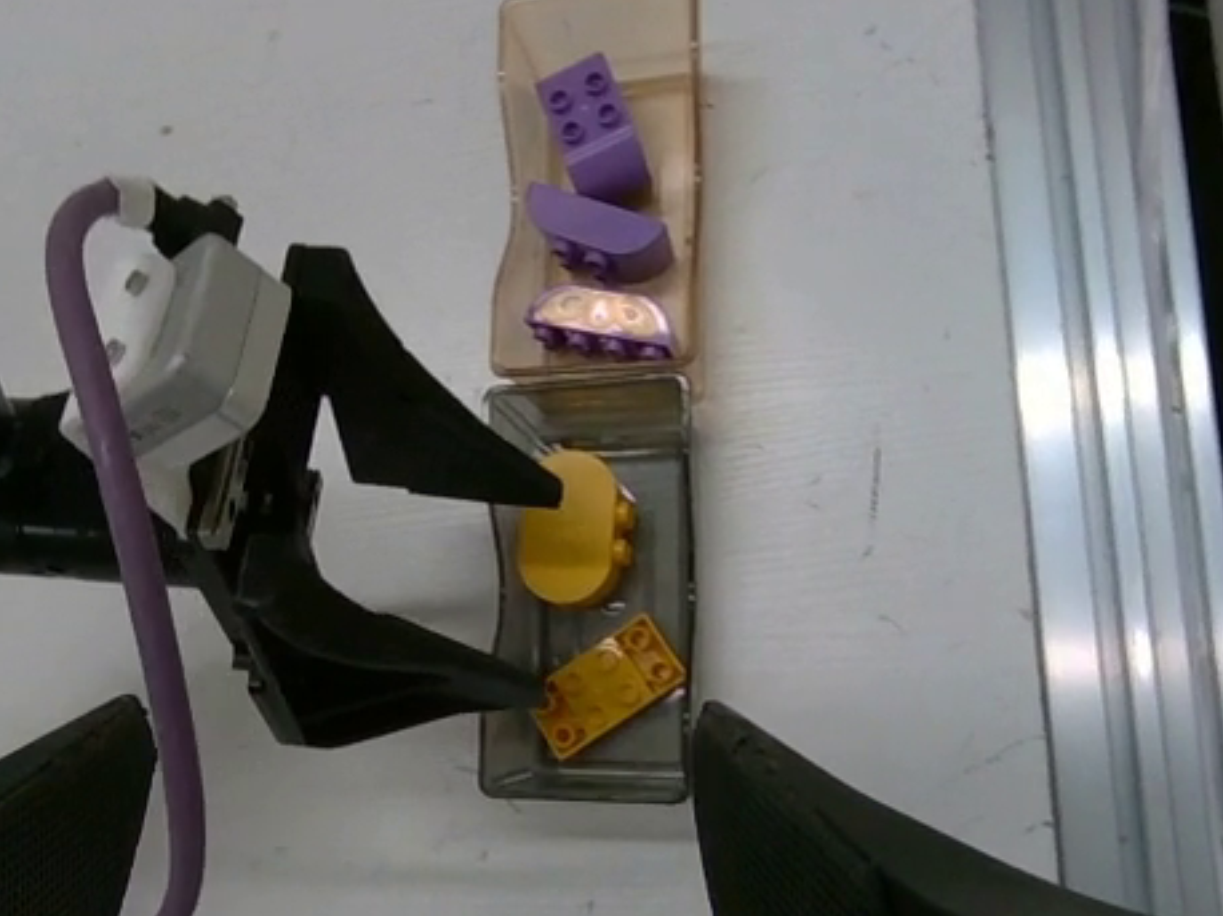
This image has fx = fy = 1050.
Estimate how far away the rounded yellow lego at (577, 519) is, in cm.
42.7
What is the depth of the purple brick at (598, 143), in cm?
43.8
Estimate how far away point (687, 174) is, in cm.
46.0
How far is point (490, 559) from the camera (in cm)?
47.7
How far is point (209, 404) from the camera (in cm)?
23.0
